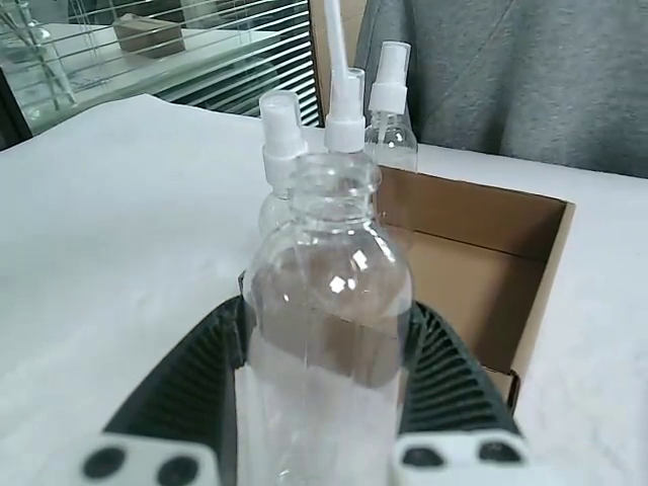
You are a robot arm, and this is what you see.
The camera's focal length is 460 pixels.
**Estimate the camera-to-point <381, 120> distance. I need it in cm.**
The depth is 30.6 cm.

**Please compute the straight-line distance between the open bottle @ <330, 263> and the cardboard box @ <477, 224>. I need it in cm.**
Straight line: 26.0 cm.

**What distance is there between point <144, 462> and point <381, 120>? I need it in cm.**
My estimate is 26.9 cm.

